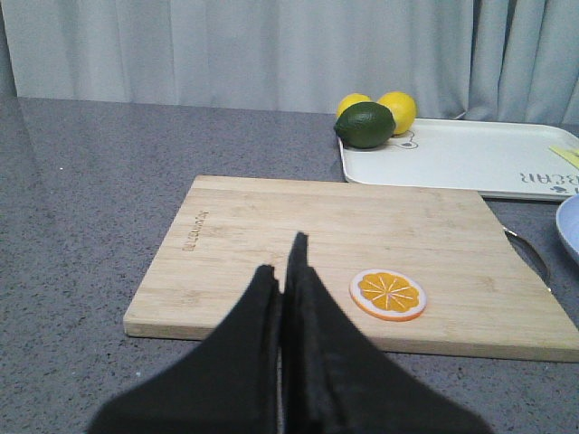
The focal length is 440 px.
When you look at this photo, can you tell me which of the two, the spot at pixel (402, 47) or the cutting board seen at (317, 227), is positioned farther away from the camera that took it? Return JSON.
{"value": "spot at pixel (402, 47)"}
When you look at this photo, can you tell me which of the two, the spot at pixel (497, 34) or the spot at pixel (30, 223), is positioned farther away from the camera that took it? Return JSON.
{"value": "spot at pixel (497, 34)"}
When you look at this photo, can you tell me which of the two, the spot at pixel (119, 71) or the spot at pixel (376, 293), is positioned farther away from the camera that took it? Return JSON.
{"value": "spot at pixel (119, 71)"}
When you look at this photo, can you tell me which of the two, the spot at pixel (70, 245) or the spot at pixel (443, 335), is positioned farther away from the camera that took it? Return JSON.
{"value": "spot at pixel (70, 245)"}
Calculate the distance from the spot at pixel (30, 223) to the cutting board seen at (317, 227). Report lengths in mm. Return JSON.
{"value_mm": 288}
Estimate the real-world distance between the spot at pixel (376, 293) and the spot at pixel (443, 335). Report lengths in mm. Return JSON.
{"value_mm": 56}
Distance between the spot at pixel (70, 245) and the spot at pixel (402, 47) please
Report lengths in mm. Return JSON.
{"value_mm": 604}
